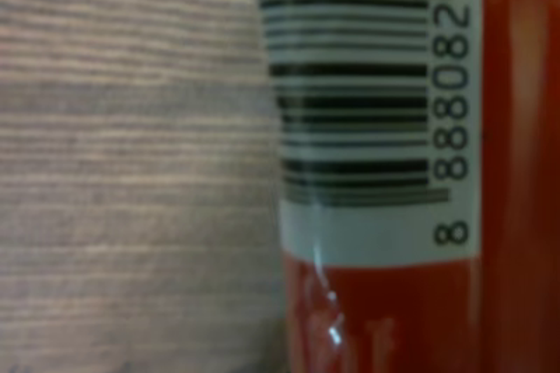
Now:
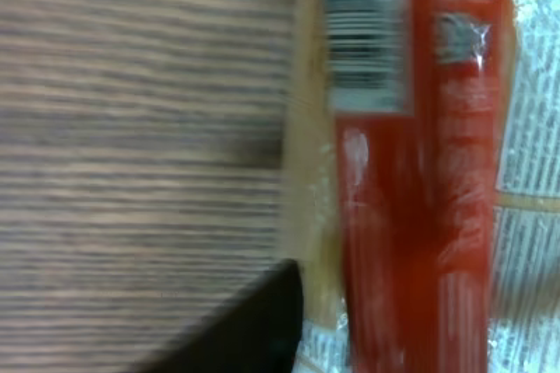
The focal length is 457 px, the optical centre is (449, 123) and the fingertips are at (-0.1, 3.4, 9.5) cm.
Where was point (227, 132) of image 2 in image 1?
[240, 100]
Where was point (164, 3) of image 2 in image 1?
out of view
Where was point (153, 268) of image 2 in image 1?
[174, 224]
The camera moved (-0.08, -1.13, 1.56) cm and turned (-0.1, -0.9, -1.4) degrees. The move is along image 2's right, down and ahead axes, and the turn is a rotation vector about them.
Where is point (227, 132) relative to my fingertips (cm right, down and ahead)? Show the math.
Match in image 1: (240, 100)
Lens distortion: small
Corrected for the turn = (240, 100) rotated by (0.1, 0.9, 1.4) degrees = (249, 94)
Disparity in y = 94 - 132 = -38 px
Pixels from centre = 94 - 123 = -29 px
Depth = (focal length * move down - pixels from centre * move ahead) / disparity = (457 * (-1.13) - (-29) * 1.56) / (-38) = (-516.41 - (-45.24)) / (-38) = -471.17 / (-38) = 12.4 cm
Right of the camera = (x - centre x) * depth / focal length = (227 - 449) * 12.4 / 457 = -6.0 cm
Down from the camera = (y - centre y) * depth / focal length = (132 - 123) * 12.4 / 457 = 0.2 cm
From the fingertips = (right, down, depth) - fingertips = (-6.0, 0.2, 12.4) - (-0.1, 3.4, 9.5) = (-5.9, -3.2, 2.9) cm
If I closed now, would that point be between the fingertips? no
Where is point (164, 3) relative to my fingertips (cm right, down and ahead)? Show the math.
Match in image 1: out of view, so can't triangulate
Estimated depth: about 11.2 cm
Right of the camera = (x - centre x) * depth / focal length = (164 - 449) * 11.2 / 457 = -7.0 cm
Down from the camera = (y - centre y) * depth / focal length = (3 - 123) * 11.2 / 457 = -2.9 cm
From the fingertips = (right, down, depth) - fingertips = (-7.0, -2.9, 11.2) - (-0.1, 3.4, 9.5) = (-6.9, -6.3, 1.7) cm
If I closed now, would that point be between the fingertips? no
